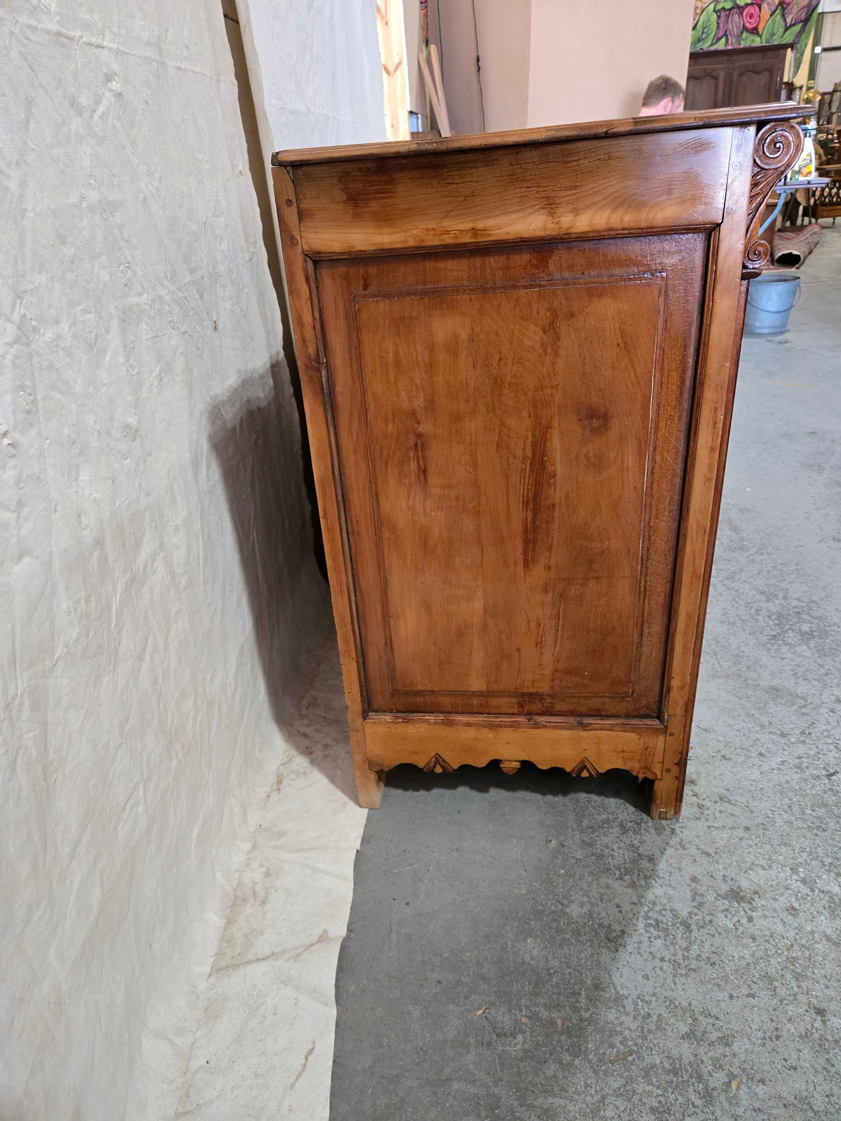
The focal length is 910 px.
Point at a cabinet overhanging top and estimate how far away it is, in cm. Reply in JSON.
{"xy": [550, 132], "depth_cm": 106.4}
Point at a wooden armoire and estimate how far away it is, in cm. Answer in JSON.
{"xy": [525, 430], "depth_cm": 124.1}
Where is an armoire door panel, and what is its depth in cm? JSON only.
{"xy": [515, 469], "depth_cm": 126.8}
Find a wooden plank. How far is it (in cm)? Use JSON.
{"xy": [702, 473], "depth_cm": 124.1}
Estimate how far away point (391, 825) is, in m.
1.541
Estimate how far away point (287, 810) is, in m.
1.567
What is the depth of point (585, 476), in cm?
126.4
